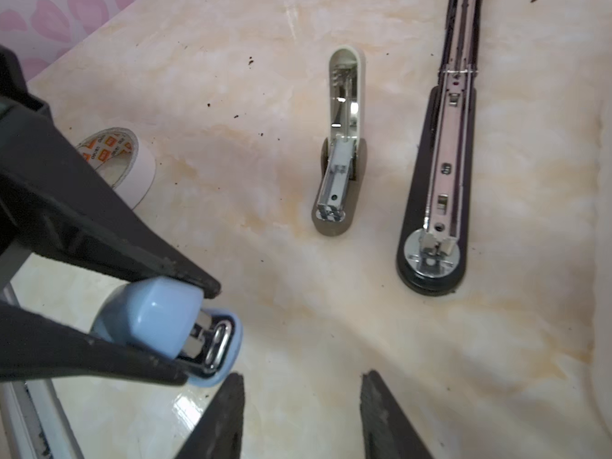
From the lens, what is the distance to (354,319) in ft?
0.584

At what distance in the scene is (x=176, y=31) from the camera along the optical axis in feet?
1.323

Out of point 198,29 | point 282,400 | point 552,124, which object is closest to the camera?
point 282,400

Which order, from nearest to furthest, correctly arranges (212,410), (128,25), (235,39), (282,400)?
(212,410)
(282,400)
(235,39)
(128,25)

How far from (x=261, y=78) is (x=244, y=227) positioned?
0.540 feet

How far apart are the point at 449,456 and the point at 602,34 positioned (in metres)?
0.295

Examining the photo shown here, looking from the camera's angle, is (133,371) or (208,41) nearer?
(133,371)

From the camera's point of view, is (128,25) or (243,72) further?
(128,25)

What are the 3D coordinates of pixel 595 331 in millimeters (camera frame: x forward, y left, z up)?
(145, -132, -43)

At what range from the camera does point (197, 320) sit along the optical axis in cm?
11.4

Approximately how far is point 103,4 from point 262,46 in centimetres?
43.2

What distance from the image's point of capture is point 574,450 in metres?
0.134

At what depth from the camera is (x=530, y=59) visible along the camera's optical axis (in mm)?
234

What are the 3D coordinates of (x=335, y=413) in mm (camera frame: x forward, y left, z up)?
(159, -15, -86)

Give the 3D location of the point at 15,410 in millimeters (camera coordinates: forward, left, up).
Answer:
(201, 190, -110)

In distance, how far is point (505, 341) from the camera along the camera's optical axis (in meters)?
0.156

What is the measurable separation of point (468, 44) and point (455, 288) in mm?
168

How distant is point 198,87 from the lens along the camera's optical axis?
0.326 m

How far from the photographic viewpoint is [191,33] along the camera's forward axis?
38.8 cm

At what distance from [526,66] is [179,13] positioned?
17.38 inches

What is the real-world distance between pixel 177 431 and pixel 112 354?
115mm

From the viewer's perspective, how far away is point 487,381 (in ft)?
0.495

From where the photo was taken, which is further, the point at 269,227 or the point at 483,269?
the point at 269,227
